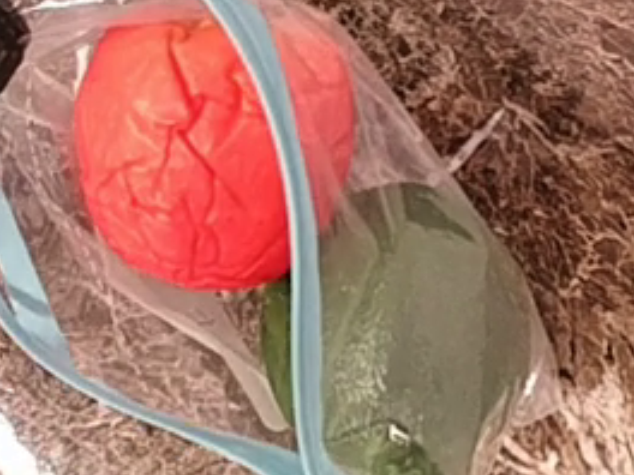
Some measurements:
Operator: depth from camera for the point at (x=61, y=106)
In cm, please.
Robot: 17.6 centimeters
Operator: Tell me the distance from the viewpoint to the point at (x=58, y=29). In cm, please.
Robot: 16.3 centimeters
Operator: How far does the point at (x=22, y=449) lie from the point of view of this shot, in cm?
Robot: 26.2 centimeters
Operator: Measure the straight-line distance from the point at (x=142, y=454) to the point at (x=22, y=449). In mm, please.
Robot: 45 millimeters
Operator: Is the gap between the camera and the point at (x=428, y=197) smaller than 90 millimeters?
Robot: Nope
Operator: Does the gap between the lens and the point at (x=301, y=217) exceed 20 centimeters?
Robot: Nope
